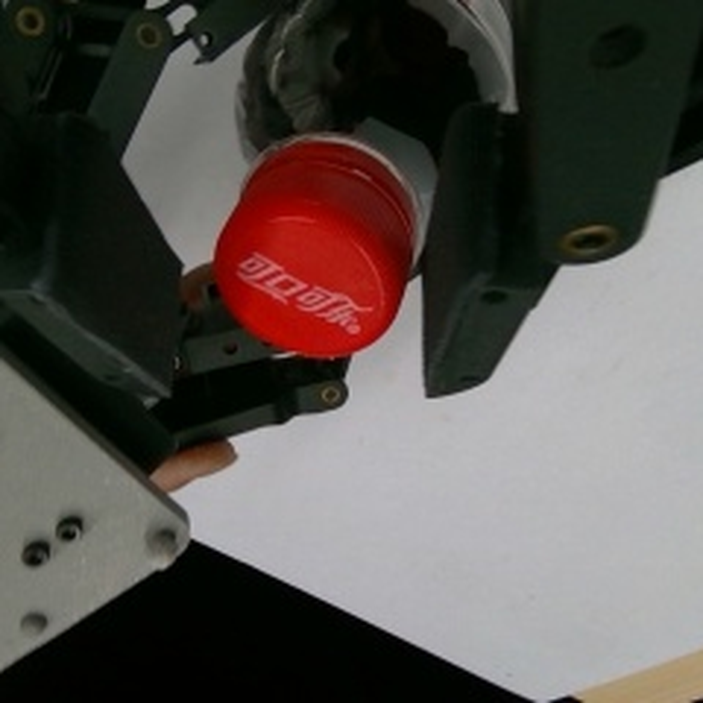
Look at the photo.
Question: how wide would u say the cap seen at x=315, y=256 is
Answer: 3.1 centimeters.

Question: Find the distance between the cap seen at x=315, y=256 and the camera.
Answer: 10.3 centimeters.

